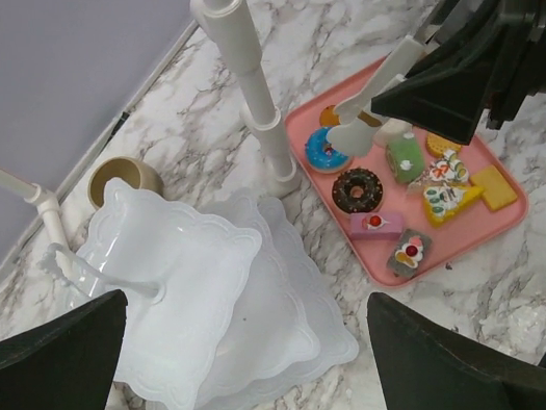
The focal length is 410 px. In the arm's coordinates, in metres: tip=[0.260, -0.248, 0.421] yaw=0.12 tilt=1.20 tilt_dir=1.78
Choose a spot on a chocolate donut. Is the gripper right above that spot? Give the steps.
Chocolate donut: pixel (357, 188)
Spot straight below the gripper: (320, 349)
Gap right in the image: about 0.049 m
Gap up in the image: about 0.222 m
Image right, in the arm's axes = (cos(yaw), sin(yaw)) = (cos(0.12), sin(0.12)) = (0.993, 0.120)
Image up, in the arm's axes = (-sin(yaw), cos(yaw)) = (-0.120, 0.993)
Move = gap right * image right + gap up * image up = 0.049 * (0.993, 0.120) + 0.222 * (-0.120, 0.993) = (0.022, 0.226) m
Goal = tip + move = (0.260, -0.248) + (0.022, 0.226) = (0.282, -0.022) m
Length of the move = sqrt(0.022^2 + 0.226^2) = 0.227 m
Lined up (within 0.02 m)? 0.227 >= 0.02, so no
